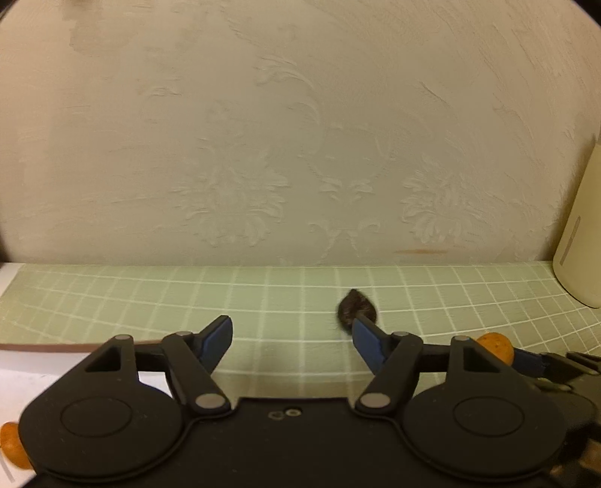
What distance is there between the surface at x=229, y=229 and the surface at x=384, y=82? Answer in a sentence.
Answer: I get 24 cm.
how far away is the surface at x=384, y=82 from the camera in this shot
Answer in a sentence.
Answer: I'd estimate 23 cm.
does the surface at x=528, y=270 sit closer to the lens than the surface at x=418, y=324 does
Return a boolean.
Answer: False
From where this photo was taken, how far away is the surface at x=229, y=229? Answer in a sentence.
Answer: It's roughly 33 cm from the lens.
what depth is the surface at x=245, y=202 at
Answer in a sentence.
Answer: The camera is 31 cm from the surface at x=245, y=202.
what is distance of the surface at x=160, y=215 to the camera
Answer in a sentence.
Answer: It's 32 cm away.
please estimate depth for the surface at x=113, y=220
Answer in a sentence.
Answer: Its depth is about 32 cm.
